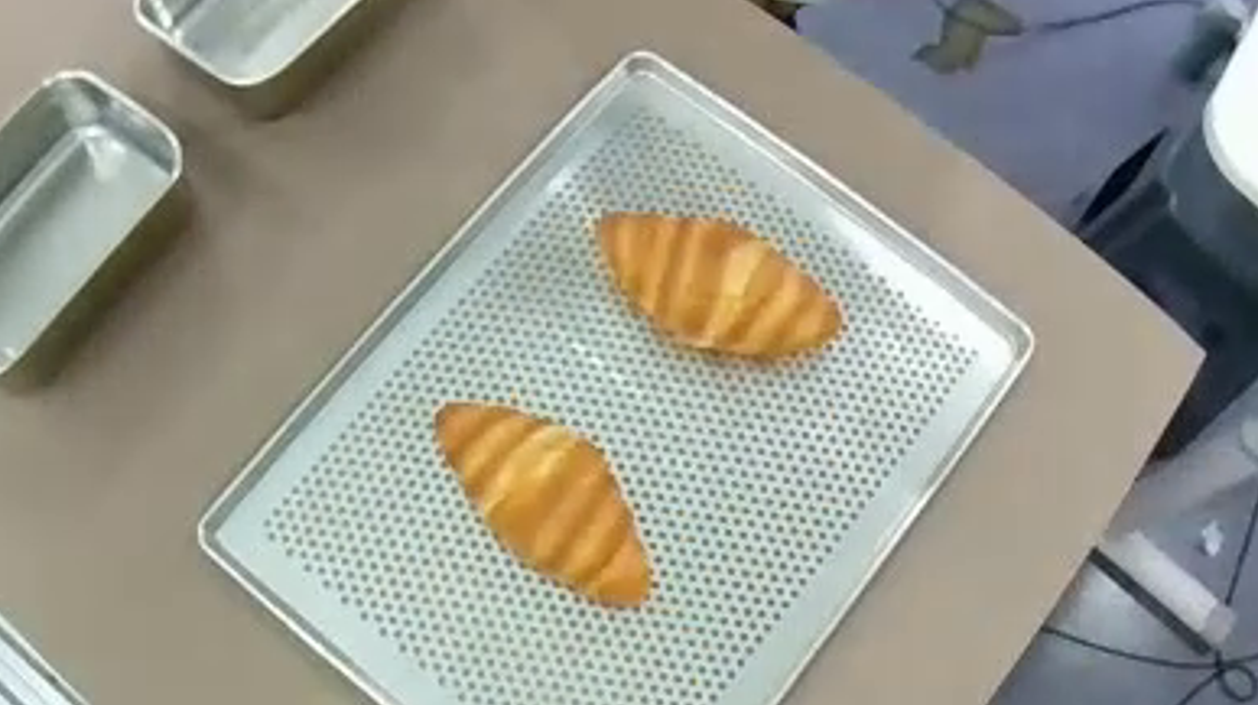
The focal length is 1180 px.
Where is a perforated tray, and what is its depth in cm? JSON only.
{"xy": [775, 479], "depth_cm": 64.9}
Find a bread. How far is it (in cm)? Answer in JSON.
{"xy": [544, 488], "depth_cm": 60.3}
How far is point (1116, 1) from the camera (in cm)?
174.4
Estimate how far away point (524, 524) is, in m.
0.607
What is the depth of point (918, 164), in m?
0.689
